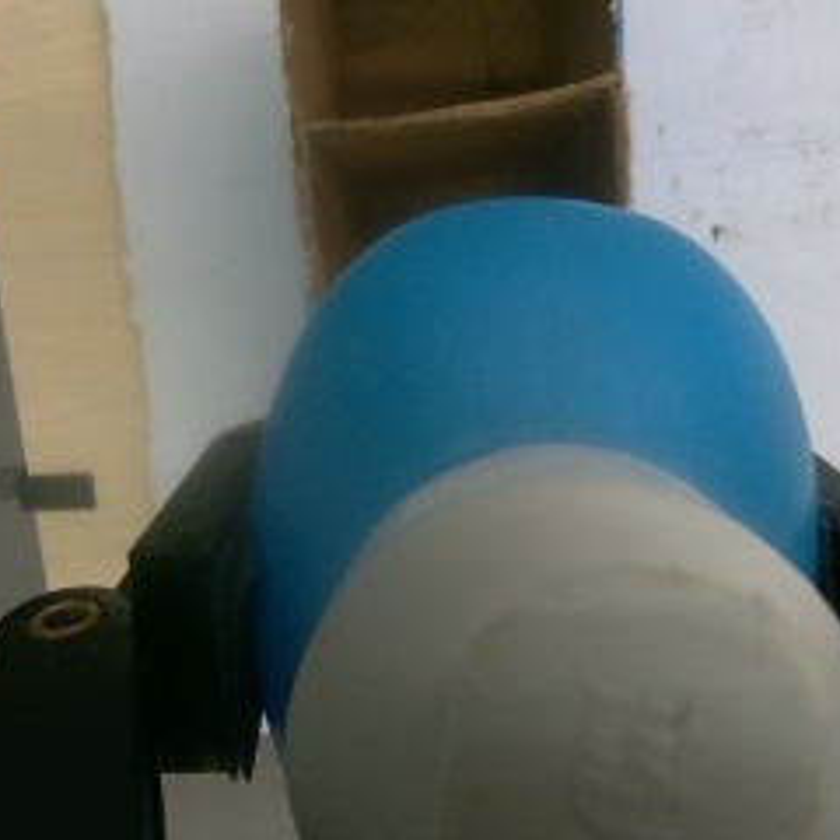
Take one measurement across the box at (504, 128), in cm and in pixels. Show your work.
True span ≈ 9.8 cm
Edges: (294, 149), (625, 116)
Span in the image = sqrt((625 - 294)^2 + (149 - 116)^2) = 333 px
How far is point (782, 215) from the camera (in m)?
0.382
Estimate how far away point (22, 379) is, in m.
0.433
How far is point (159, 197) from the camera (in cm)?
40.5
